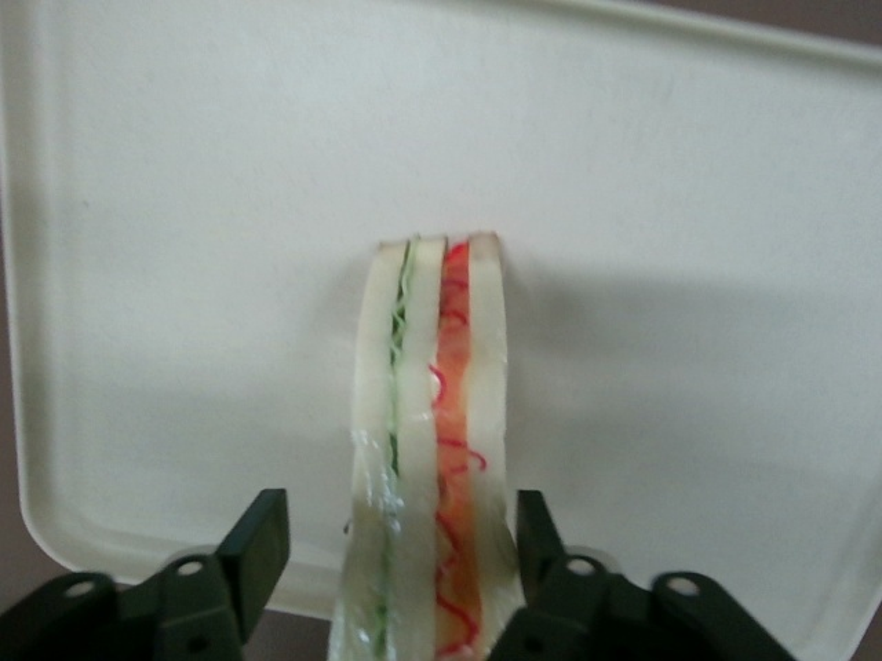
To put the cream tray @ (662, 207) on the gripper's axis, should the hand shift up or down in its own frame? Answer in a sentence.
For pointing at the cream tray @ (662, 207), the required vertical shift in gripper coordinates is up.
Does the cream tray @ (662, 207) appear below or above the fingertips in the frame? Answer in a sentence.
The cream tray @ (662, 207) appears above the fingertips in the frame.
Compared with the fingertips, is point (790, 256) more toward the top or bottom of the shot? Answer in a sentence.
Point (790, 256) is nearer the top of the shot than the fingertips.
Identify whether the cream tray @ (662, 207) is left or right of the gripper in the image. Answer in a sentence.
In the photo, the cream tray @ (662, 207) is found to the right of the gripper.
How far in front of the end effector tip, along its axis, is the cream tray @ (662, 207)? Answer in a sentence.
Counting only the direction the gripper points, the cream tray @ (662, 207) is ahead of the jaw tips by 0.047 m.
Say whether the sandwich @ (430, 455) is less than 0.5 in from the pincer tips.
No.
